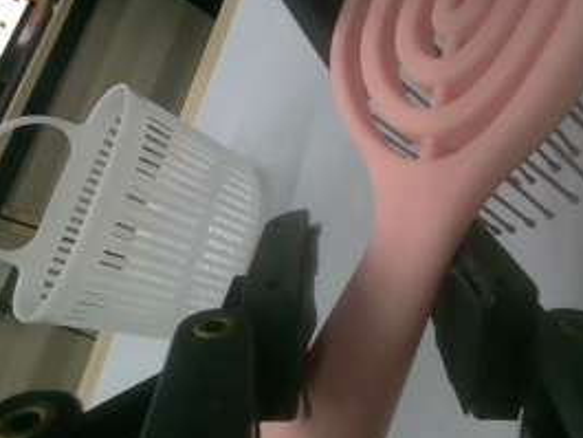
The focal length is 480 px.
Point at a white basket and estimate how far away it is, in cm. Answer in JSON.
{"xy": [137, 252], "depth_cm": 23.5}
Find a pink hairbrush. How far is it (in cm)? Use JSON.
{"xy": [520, 16], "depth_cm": 7.8}
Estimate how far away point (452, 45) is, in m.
0.089
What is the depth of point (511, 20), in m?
0.079
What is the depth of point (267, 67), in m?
0.360
